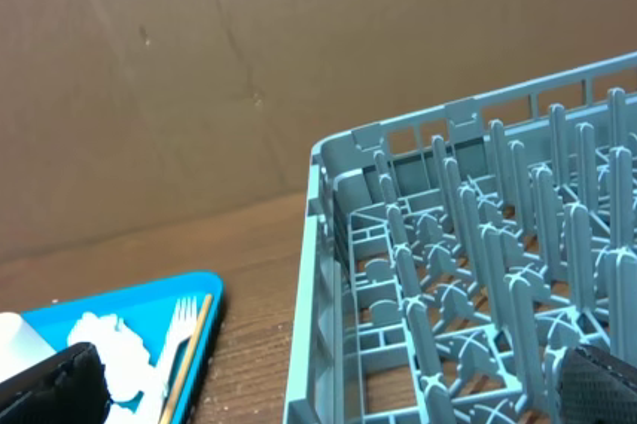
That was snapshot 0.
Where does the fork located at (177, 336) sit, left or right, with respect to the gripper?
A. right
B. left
B
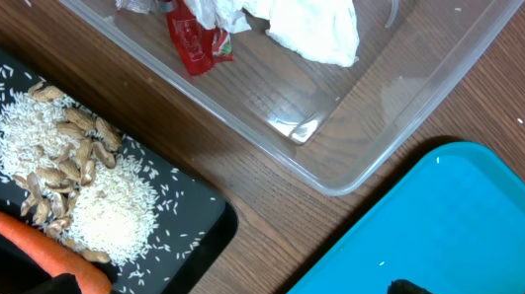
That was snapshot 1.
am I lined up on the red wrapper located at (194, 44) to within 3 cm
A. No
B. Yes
A
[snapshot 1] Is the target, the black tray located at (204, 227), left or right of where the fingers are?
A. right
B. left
B
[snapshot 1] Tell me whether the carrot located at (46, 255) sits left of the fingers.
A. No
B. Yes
B
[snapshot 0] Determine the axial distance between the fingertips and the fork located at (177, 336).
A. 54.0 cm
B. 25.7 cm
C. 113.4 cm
B
